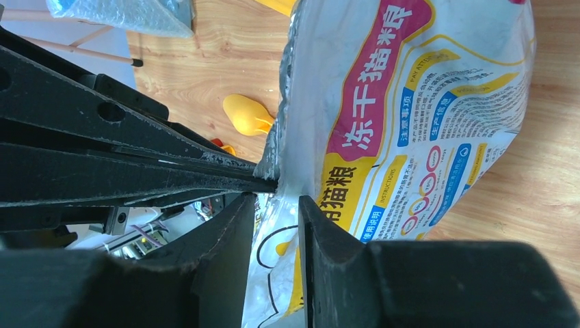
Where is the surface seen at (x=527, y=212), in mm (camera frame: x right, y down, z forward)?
(246, 52, 297)

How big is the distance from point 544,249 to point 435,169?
20.2cm

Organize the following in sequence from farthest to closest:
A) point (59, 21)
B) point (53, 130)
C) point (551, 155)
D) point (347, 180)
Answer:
point (59, 21)
point (551, 155)
point (347, 180)
point (53, 130)

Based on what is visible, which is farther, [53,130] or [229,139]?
[229,139]

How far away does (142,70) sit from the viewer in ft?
2.474

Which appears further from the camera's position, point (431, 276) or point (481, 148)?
point (481, 148)

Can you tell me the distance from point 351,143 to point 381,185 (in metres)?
0.046

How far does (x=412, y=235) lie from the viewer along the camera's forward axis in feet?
0.757

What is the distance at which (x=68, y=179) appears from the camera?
0.337ft

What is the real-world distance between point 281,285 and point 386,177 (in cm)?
10.3

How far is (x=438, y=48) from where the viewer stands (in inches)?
5.64

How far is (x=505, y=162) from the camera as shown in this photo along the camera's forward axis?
29.7 cm

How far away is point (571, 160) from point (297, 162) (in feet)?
0.925

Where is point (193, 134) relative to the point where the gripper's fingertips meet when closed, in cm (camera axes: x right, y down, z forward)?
(-4.7, -3.4, 1.7)

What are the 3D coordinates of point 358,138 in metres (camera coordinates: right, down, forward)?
(0.038, -0.013, 0.157)

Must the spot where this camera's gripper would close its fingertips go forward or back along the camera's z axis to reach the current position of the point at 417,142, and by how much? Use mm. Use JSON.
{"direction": "forward", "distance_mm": 33}

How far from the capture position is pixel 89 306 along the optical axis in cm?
3.1

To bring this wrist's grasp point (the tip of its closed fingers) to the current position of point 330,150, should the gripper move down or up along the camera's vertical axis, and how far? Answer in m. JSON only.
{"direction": "up", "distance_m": 0.024}

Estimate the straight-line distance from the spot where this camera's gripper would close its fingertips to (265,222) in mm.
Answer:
18

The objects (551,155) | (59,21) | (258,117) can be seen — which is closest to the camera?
(551,155)

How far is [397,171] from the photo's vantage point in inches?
7.33

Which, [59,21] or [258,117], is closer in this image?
[258,117]

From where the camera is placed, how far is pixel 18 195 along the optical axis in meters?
0.094

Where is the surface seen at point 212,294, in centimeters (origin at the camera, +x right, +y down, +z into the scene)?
(-1.7, 3.0, 6.7)

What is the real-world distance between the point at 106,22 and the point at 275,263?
1.659 feet

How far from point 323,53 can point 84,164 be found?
0.100 m

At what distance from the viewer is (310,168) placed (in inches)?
5.69
